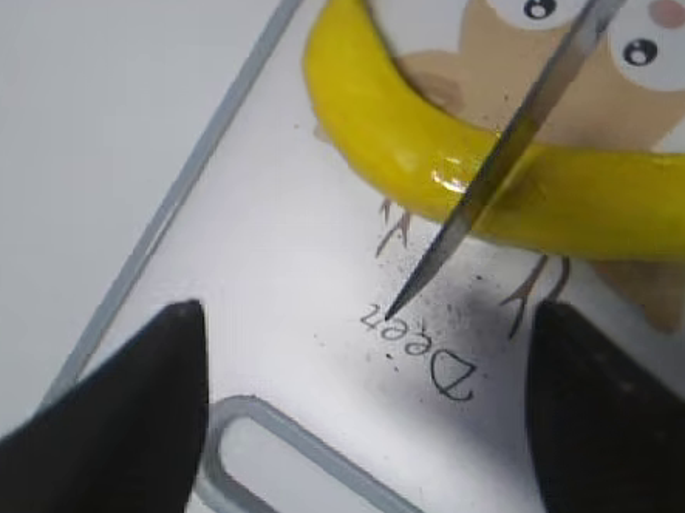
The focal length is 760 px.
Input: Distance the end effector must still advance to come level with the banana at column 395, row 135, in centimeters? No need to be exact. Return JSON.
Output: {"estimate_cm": 13}
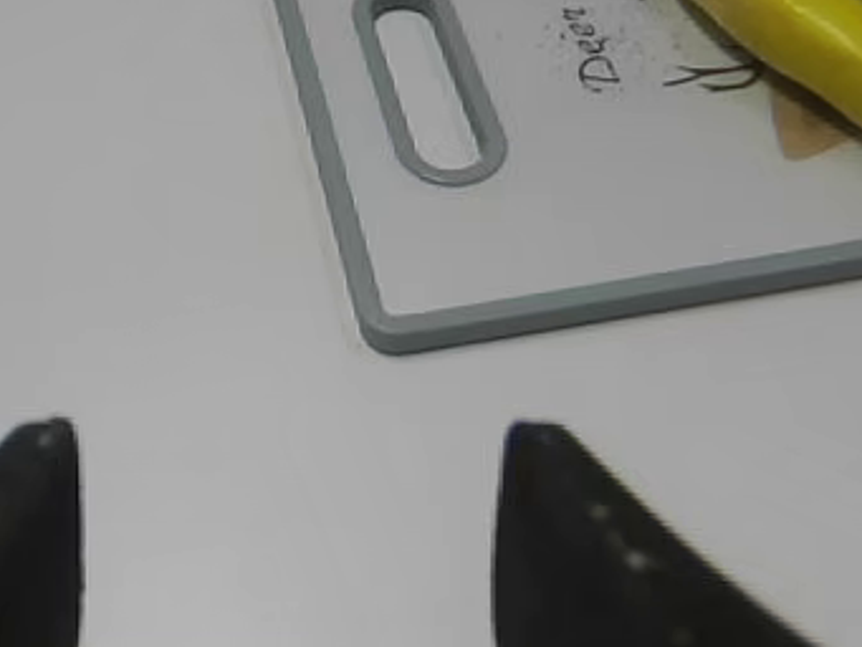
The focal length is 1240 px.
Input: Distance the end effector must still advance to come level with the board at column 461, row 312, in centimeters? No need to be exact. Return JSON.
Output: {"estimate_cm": 26}
